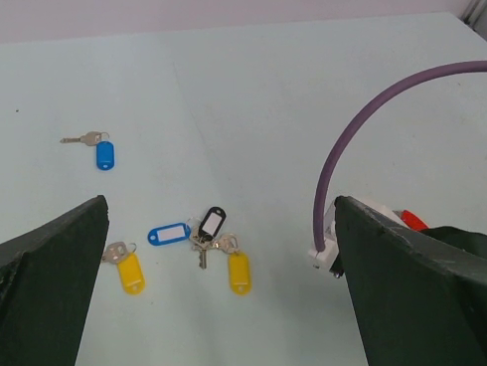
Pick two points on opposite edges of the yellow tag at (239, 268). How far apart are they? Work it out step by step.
Physical span ~ 4.4 cm
Endpoints: (238, 253), (241, 294)
Apparent span = sqrt((241 - 238)**2 + (294 - 253)**2) = 41 px
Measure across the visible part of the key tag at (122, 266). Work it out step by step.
Physical span ~ 5.7 cm
Endpoints: (116, 243), (129, 293)
Apparent span = sqrt((129 - 116)**2 + (293 - 243)**2) = 52 px
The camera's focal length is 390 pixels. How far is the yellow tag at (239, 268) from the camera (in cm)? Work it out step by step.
Distance = focal length * physical span / apparent span = 390 * 4.4 / 41 = 41.9 cm
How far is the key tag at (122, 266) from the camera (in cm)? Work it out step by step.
Distance = focal length * physical span / apparent span = 390 * 5.7 / 52 = 42.8 cm
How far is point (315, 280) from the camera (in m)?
0.423
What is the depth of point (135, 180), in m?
0.483
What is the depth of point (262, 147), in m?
0.544
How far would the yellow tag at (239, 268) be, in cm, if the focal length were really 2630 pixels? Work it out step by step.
Distance = focal length * physical span / apparent span = 2630 * 4.4 / 41 = 282.2 cm
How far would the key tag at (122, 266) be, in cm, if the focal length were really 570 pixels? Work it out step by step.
Distance = focal length * physical span / apparent span = 570 * 5.7 / 52 = 62.5 cm
